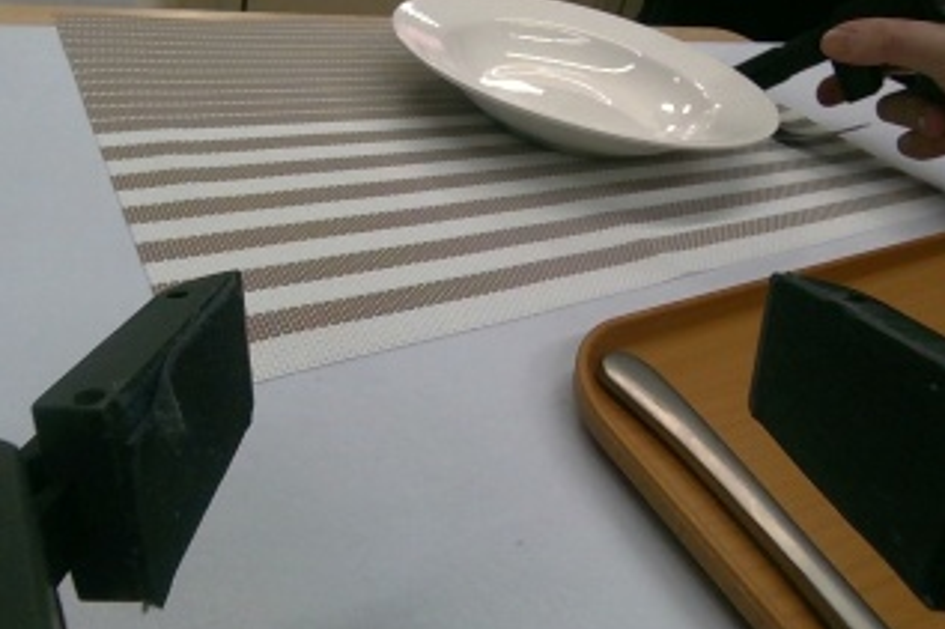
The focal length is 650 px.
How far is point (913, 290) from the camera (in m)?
0.285
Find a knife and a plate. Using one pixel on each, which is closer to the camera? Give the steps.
Knife: pixel (639, 386), depth: about 19.1 cm
Plate: pixel (582, 78), depth: about 40.7 cm
Depths: 19.1 < 40.7
Answer: knife
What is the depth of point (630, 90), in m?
0.401
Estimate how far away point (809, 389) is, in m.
0.092
